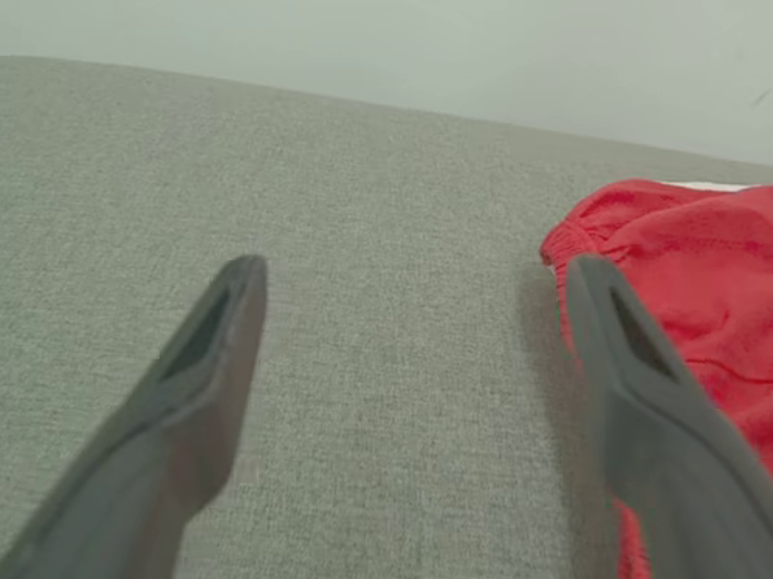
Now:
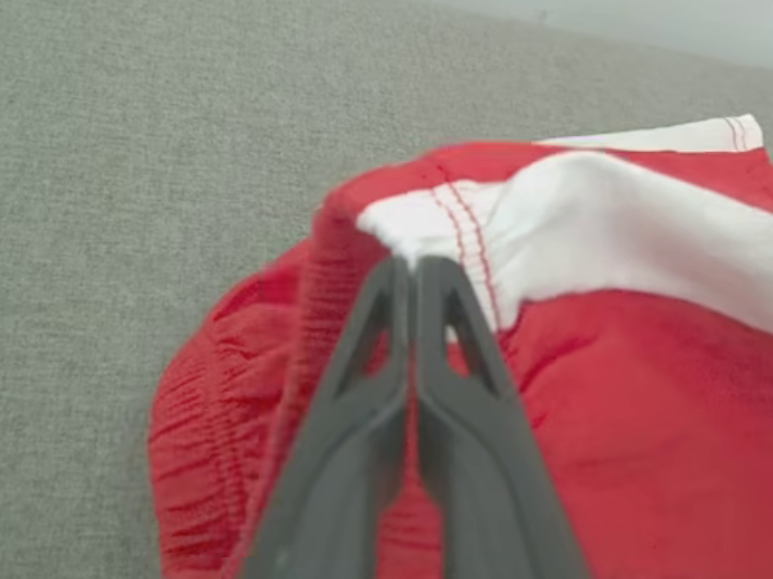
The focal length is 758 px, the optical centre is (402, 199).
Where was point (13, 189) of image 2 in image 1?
[397, 184]
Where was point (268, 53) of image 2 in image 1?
[522, 142]
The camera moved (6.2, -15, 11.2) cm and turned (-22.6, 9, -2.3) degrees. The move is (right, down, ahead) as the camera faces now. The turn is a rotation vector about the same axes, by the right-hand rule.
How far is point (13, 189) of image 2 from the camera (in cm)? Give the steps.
In image 1: (397, 184)
Lens distortion: small
With the camera's turn undone = (397, 184) rotated by (22.6, -9, 2.3) degrees = (276, -140)
Shift in y = -140 - 189 = -329 px
Pixels from centre = -140 - 199 = -339 px
Depth = (focal length × move down - pixels from centre × move ahead) / shift = (758 × (-15) - (-339) × 11.2) / (-329) = (-11370 - (-3796.8)) / (-329) = -7573.2 / (-329) = 23.0 cm
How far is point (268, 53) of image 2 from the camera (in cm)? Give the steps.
In image 1: (522, 142)
Lens distortion: small
With the camera's turn undone = (522, 142) rotated by (22.6, -9, 2.3) degrees = (416, -180)
Shift in y = -180 - 53 = -233 px
Pixels from centre = -180 - 199 = -379 px
Depth = (focal length × move down - pixels from centre × move ahead) / shift = (758 × (-15) - (-379) × 11.2) / (-233) = (-11370 - (-4244.8)) / (-233) = -7125.2 / (-233) = 30.6 cm
